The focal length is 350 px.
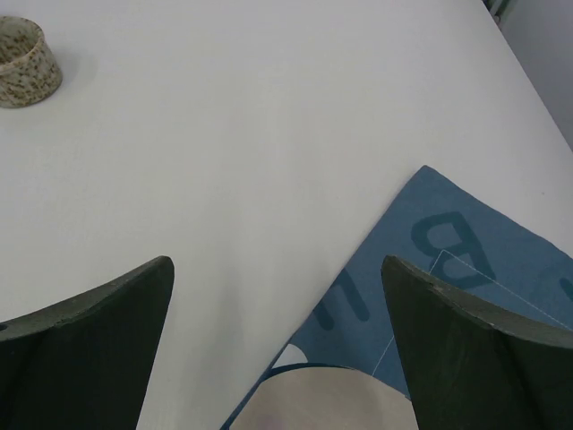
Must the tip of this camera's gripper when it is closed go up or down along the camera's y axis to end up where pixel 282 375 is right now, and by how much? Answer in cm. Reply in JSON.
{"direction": "down", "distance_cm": 6.7}

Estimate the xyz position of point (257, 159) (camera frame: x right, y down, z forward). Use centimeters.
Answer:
(-2.3, -4.6, 27.7)

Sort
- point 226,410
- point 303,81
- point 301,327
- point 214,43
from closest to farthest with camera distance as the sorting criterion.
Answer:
point 226,410, point 301,327, point 303,81, point 214,43

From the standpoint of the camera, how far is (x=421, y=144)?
0.292m

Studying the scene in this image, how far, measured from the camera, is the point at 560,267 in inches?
9.23

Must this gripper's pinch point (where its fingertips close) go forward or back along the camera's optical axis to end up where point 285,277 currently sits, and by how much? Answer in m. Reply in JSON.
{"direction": "forward", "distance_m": 0.077}

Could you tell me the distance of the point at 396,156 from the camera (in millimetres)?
284

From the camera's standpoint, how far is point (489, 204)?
0.263 metres

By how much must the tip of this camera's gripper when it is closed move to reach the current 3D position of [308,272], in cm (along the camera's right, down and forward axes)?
(1.8, 1.5, 8.0)

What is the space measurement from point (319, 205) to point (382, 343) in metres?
0.102

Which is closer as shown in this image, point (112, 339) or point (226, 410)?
point (112, 339)

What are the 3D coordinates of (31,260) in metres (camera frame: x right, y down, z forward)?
(-0.166, 0.027, 0.226)

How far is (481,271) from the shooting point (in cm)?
23.1

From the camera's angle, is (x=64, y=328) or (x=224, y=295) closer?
(x=64, y=328)

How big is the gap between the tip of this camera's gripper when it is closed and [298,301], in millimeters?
77

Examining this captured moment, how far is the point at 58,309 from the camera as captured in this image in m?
0.091

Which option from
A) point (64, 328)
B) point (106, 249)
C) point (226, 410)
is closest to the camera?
point (64, 328)

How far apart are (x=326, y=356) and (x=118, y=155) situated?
21.4 centimetres

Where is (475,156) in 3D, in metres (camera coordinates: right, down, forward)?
(0.157, -0.051, 0.288)

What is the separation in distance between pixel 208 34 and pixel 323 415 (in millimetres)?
361

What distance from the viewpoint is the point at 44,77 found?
292 millimetres

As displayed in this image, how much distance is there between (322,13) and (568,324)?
0.370 meters

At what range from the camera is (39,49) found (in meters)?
0.284

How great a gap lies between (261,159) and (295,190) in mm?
40

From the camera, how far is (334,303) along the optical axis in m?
0.217

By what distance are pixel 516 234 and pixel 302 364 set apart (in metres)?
0.177

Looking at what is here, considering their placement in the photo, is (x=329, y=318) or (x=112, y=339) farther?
(x=329, y=318)
